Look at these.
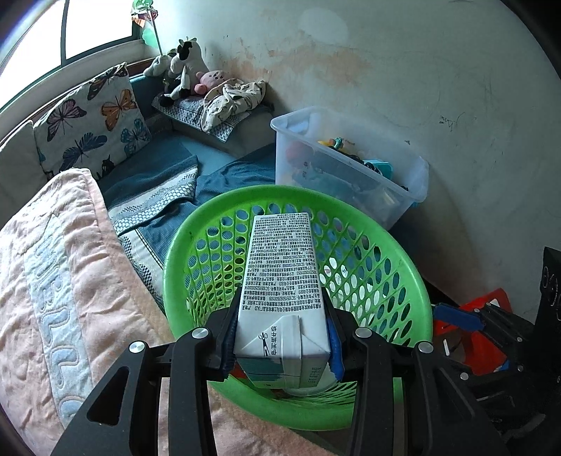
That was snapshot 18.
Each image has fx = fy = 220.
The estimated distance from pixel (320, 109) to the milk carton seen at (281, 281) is 77.6 cm.
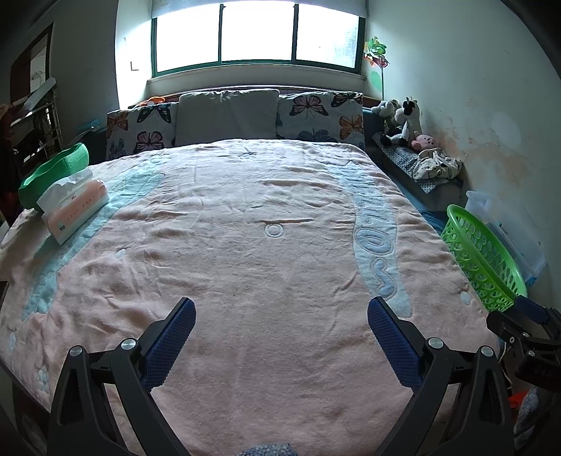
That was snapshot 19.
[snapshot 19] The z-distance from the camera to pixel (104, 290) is 20.0 cm.
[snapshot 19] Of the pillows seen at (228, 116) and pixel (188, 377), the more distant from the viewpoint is the pillows seen at (228, 116).
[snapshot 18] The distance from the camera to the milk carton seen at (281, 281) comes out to 10.9 cm.
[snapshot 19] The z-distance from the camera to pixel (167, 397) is 12.9 cm.
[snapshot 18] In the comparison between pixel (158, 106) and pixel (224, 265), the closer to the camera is pixel (224, 265).
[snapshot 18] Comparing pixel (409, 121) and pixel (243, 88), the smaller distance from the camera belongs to pixel (409, 121).
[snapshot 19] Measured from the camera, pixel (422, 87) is 91.7 cm away.
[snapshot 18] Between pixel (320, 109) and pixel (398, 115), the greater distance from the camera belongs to pixel (320, 109).
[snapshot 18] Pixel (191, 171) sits 72.4 cm from the camera.
